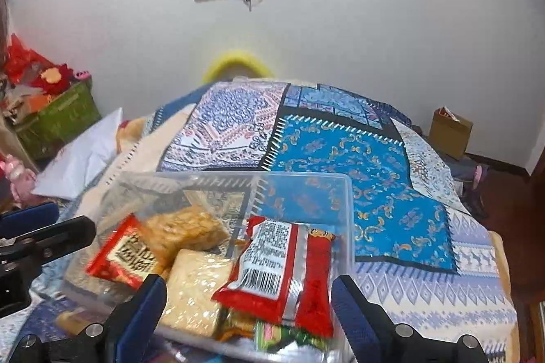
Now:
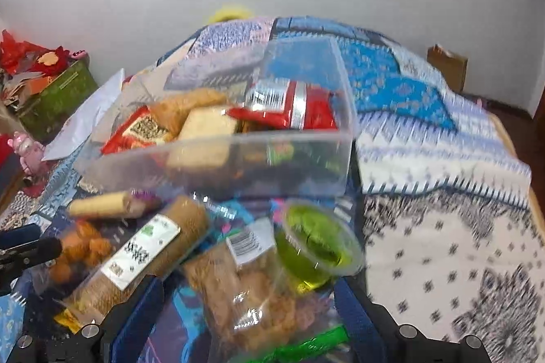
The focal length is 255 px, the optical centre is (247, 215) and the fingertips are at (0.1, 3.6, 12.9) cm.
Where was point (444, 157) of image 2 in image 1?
[434, 323]
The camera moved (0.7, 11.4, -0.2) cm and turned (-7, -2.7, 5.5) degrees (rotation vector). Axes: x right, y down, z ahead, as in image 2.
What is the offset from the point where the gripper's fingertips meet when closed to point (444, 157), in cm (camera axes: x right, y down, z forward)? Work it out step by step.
Match in image 1: (434, 323)
Lens distortion: too large to triangulate
Depth by eye ≈ 17.3 cm
Right of the camera ≈ 17.7 cm
Down from the camera ≈ -5.2 cm
Offset = (right, down, depth) − fingertips = (17.7, -5.2, 17.3) − (0.1, 3.6, 12.9) = (17.6, -8.8, 4.4) cm
Would the fingertips close on that exact spot? no
